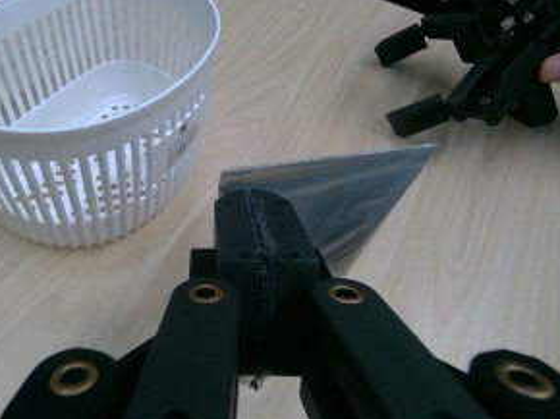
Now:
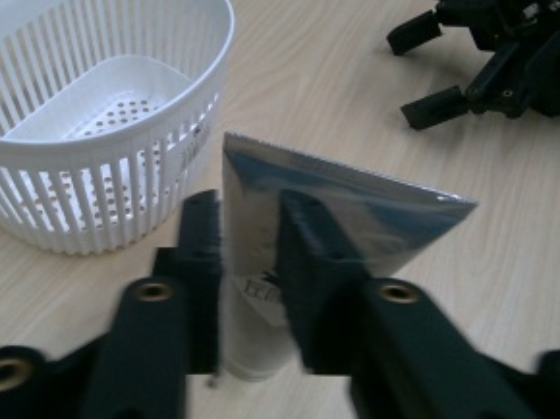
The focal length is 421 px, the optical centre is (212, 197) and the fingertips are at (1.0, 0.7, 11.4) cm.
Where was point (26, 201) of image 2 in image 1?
[20, 196]
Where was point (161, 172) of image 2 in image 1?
[147, 168]
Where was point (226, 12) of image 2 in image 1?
[213, 15]
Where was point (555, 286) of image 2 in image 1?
[532, 287]
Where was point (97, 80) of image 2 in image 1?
[92, 83]
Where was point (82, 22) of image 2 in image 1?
[79, 27]
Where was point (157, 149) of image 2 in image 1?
[144, 143]
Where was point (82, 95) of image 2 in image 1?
[77, 98]
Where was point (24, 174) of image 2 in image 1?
[17, 168]
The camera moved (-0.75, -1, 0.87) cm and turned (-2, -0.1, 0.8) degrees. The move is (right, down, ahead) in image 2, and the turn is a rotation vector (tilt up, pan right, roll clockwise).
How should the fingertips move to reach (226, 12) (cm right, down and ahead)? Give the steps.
Same point in image 1: (213, 15)
Lens distortion: small
Without the rotation = (213, 15) rotated by (2, 0.1, -0.8) degrees = (211, -3)
Shift in x = 211 - 226 = -15 px
Pixels from centre = 211 - 212 = -1 px
Depth = (focal length * move right - pixels from centre * move ahead) / shift = (421 * (-0.75) - (-1) * 0.87) / (-15) = (-315.75 - (-0.87)) / (-15) = -314.88 / (-15) = 21.0 cm
Right of the camera = (x - centre x) * depth / focal length = (226 - 212) * 21.0 / 421 = 0.7 cm
Down from the camera = (y - centre y) * depth / focal length = (12 - 197) * 21.0 / 421 = -9.2 cm
From the fingertips = (right, down, depth) - fingertips = (0.7, -9.2, 21.0) - (1.0, 0.7, 11.4) = (-0.3, -9.9, 9.6) cm
Would the fingertips close on that exact spot? no
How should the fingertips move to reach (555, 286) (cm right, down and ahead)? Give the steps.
Same point in image 1: (532, 287)
Lens distortion: small
Without the rotation = (532, 287) rotated by (2, 0.1, -0.8) degrees = (532, 267)
Shift in x = 532 - 555 = -23 px
Pixels from centre = 532 - 212 = 320 px
Depth = (focal length * move right - pixels from centre * move ahead) / shift = (421 * (-0.75) - 320 * 0.87) / (-23) = (-315.75 - 278.4) / (-23) = -594.15 / (-23) = 25.8 cm
Right of the camera ~ 21.3 cm
Down from the camera ~ 5.6 cm
From the fingertips = (right, down, depth) - fingertips = (21.3, 5.6, 25.8) - (1.0, 0.7, 11.4) = (20.3, 4.9, 14.4) cm
Would the fingertips close on that exact spot? no
